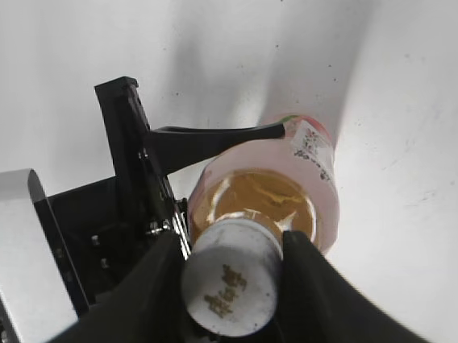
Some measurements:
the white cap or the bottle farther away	The bottle
